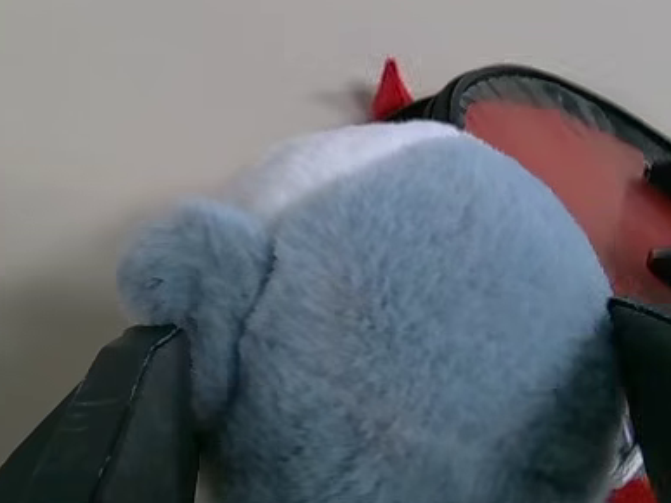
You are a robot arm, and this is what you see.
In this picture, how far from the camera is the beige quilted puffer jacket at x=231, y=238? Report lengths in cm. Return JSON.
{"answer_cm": null}
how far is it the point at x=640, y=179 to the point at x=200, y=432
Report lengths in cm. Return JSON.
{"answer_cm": 17.3}
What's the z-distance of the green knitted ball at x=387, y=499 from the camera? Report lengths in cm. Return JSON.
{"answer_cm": null}
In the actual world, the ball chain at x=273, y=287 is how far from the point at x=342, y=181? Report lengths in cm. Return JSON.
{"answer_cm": null}
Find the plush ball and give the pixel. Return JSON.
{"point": [410, 352]}
